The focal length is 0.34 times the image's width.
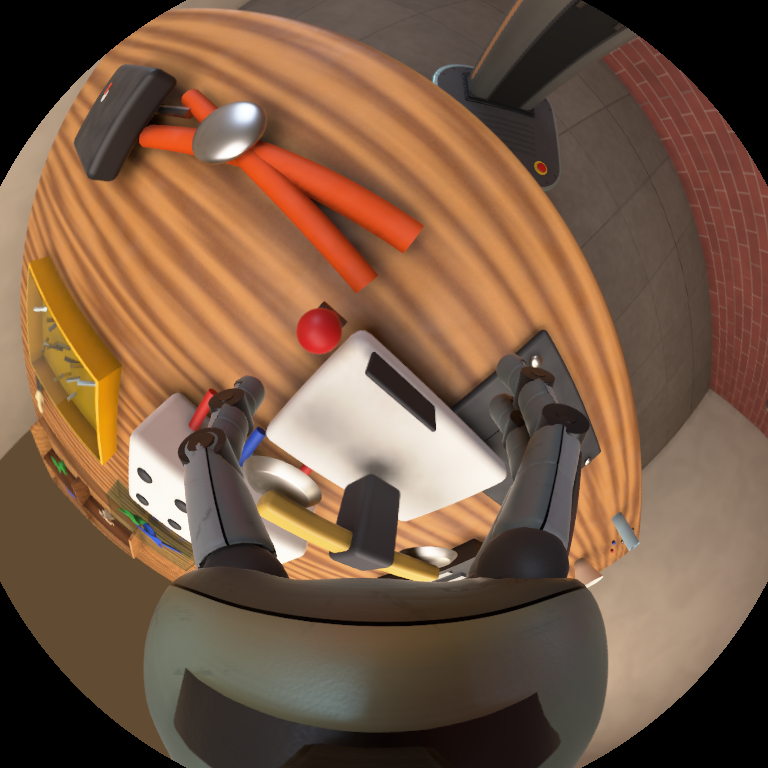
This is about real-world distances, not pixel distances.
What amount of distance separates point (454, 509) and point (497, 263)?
39.0cm

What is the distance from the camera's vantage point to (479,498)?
399 mm

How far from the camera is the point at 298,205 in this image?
0.578ft

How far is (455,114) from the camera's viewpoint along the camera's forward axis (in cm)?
15.4

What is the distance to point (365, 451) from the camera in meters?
0.28

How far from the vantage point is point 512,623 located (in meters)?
0.02

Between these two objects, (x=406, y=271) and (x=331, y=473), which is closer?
(x=406, y=271)

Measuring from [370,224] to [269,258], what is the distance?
11.3 centimetres

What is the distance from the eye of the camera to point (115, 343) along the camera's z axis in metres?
0.26

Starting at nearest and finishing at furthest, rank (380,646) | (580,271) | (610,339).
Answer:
1. (380,646)
2. (580,271)
3. (610,339)

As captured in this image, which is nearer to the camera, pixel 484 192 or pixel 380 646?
pixel 380 646

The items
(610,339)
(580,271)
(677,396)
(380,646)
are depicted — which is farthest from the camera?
(677,396)

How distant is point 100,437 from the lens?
0.29m

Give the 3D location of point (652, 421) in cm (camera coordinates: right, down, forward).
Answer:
(213.0, 29.7, 125.8)

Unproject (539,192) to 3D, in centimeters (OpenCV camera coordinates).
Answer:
(16.7, -20.6, 19.1)

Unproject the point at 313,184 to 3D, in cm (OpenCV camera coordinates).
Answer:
(-6.0, -17.1, 17.2)

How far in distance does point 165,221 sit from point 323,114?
22.3 centimetres

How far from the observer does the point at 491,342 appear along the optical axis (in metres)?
0.27

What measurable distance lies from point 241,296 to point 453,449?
0.29 m

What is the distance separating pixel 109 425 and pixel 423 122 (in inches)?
27.80

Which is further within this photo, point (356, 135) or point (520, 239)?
point (520, 239)

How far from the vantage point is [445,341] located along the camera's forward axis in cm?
27.3

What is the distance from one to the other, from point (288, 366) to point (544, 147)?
0.94 meters
